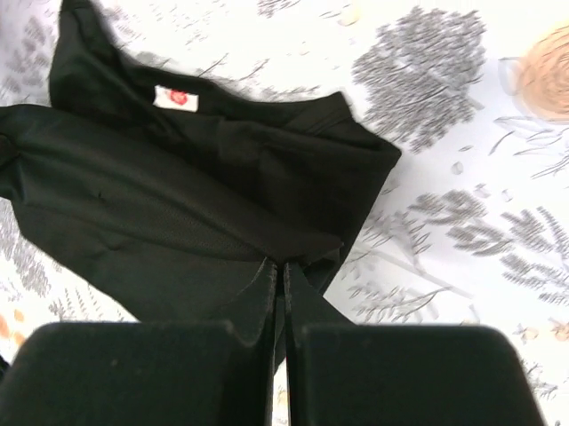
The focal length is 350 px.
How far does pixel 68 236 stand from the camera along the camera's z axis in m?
0.234

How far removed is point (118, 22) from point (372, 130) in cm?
18.0

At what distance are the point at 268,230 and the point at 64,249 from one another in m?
0.170

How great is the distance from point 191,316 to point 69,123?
13.0 cm

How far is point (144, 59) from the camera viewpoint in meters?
0.223

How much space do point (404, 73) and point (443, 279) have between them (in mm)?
105

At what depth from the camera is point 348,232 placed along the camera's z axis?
0.186 m

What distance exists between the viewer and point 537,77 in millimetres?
143

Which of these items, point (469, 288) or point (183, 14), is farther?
point (183, 14)

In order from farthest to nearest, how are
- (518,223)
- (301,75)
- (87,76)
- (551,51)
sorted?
(87,76) > (301,75) > (518,223) > (551,51)

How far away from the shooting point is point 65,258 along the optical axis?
0.244m

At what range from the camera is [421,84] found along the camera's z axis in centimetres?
16.1

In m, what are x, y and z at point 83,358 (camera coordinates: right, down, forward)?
(-0.019, 0.013, 0.032)

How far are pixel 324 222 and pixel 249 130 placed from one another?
6.5 cm

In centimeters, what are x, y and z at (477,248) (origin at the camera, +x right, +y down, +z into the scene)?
(9.5, 1.5, 17.0)

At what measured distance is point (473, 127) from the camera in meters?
0.157

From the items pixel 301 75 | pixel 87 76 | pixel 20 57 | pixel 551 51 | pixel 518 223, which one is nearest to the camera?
pixel 551 51

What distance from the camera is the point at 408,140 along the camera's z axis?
0.170 m

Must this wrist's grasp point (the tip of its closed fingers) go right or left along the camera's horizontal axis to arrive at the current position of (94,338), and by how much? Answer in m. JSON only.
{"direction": "left", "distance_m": 0.017}

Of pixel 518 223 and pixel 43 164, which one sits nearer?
pixel 518 223

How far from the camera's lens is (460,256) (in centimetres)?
17.5

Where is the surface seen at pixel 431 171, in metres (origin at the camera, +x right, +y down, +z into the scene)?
(0.072, -0.022, 0.170)

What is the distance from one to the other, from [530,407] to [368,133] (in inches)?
6.26

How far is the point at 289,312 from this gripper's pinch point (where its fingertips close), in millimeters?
63

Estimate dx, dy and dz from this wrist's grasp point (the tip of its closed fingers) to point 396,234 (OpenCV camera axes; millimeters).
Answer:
(61, -10, 37)

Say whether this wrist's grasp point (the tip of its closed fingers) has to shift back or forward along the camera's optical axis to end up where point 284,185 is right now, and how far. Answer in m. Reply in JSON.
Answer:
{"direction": "forward", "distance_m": 0.041}

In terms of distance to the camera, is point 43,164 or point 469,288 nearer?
point 469,288
